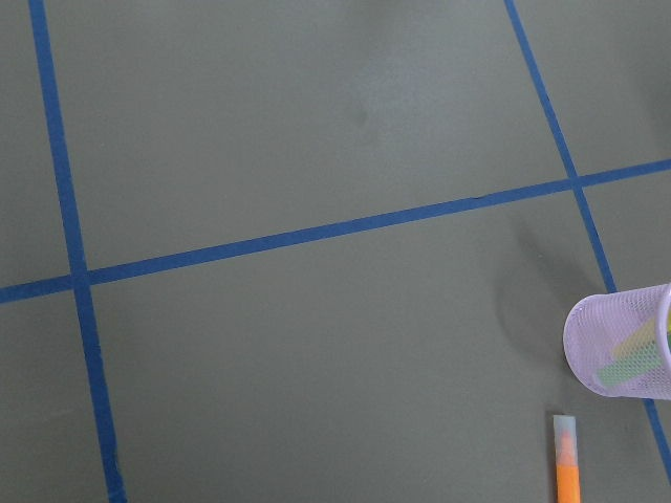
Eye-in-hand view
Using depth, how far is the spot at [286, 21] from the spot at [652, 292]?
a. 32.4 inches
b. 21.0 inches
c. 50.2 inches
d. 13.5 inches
d
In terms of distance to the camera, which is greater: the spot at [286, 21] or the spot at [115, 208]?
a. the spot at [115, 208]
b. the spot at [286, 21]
b
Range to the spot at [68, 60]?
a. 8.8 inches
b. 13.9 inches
b
